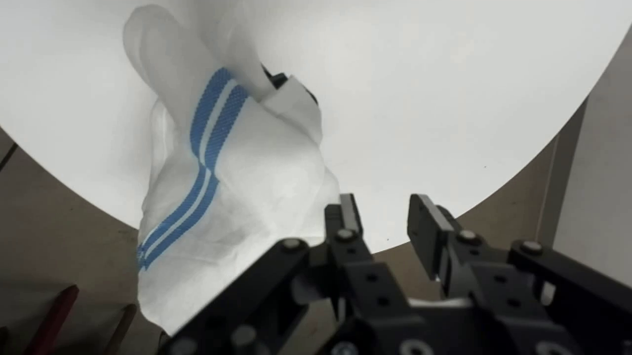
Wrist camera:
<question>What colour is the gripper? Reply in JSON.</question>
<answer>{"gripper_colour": "black"}</answer>
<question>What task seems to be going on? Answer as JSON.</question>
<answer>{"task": "handling a cloth on a round white surface"}</answer>
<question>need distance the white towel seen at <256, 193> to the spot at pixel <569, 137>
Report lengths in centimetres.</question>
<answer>180.4 centimetres</answer>
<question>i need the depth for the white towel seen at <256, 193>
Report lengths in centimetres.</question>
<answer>21.2 centimetres</answer>
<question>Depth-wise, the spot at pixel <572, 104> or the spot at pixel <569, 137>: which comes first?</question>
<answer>the spot at pixel <572, 104></answer>
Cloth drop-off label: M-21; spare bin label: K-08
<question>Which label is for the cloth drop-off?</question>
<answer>The cloth drop-off label is M-21.</answer>
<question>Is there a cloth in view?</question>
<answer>Yes, there is one.</answer>
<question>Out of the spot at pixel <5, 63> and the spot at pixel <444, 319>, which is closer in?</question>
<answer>the spot at pixel <444, 319></answer>
